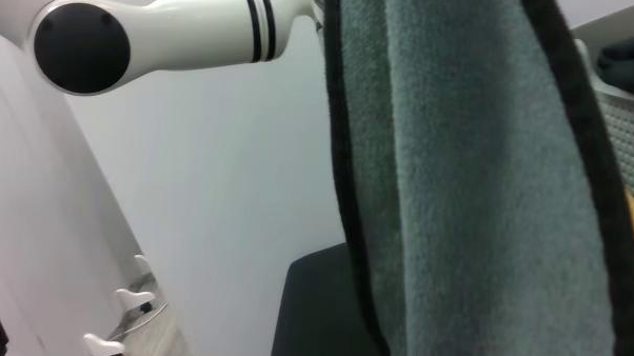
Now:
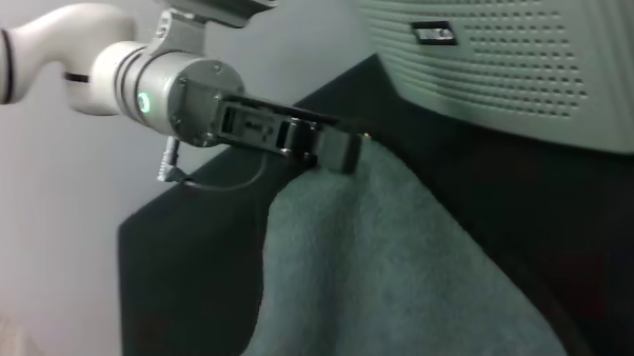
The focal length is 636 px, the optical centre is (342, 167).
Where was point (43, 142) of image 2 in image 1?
[250, 168]
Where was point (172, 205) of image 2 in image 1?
[343, 260]
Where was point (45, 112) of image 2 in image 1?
[260, 142]
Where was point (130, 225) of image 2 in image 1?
[300, 266]
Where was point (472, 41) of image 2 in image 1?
out of view
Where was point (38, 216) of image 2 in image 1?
[225, 232]
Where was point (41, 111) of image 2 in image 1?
[257, 140]
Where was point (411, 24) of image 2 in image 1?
out of view
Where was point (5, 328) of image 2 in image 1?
[162, 313]
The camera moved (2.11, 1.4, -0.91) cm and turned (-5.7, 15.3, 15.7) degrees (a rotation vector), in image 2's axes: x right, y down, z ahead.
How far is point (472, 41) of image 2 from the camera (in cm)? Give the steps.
In image 1: out of view, so can't triangulate
Depth ≈ 47.6 cm
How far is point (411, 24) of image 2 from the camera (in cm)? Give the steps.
In image 1: out of view, so can't triangulate
Depth ≈ 53.2 cm
